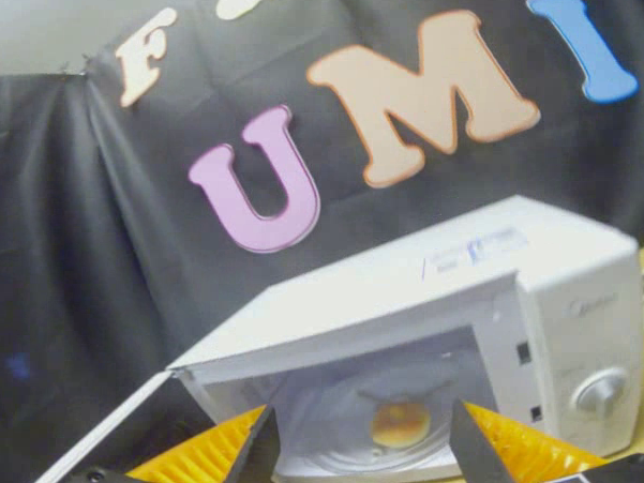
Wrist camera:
is point [219, 190] further away than 0.3m from cam
Write 1 for yes and 0 for no.
Answer: 1
Can you see whether point [92, 425] or point [581, 89] is farther from the camera? Tell me briefly.
Answer: Point [92, 425] is deeper.
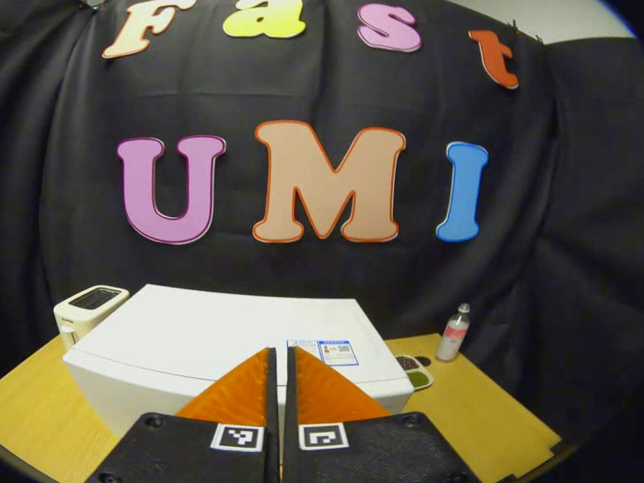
is point [271, 205] further away than 1m from cam
Write 1 for yes and 0 for no.
Answer: 0
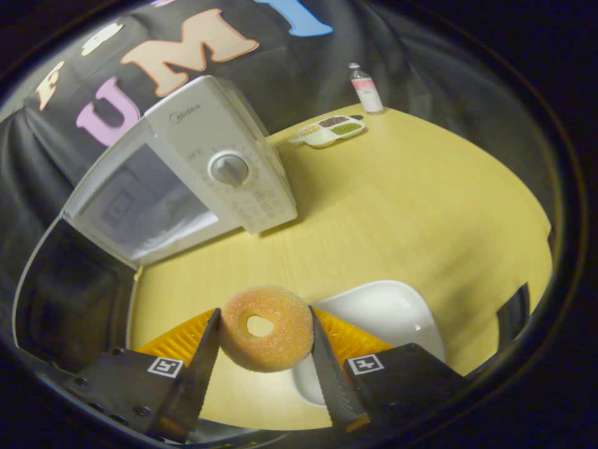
is point [372, 259] further away than 0.5m from cam
Write 1 for yes and 0 for no.
Answer: 0
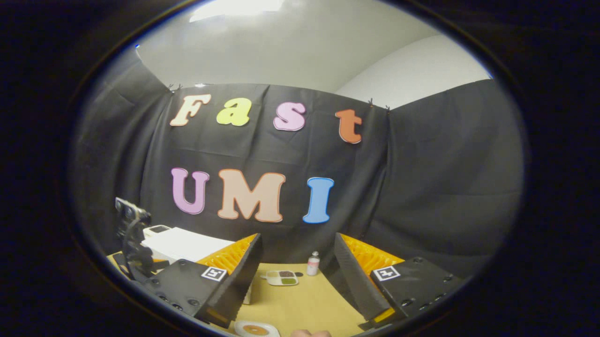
is point [271, 207] further away than 2m from cam
Write 1 for yes and 0 for no.
Answer: 0
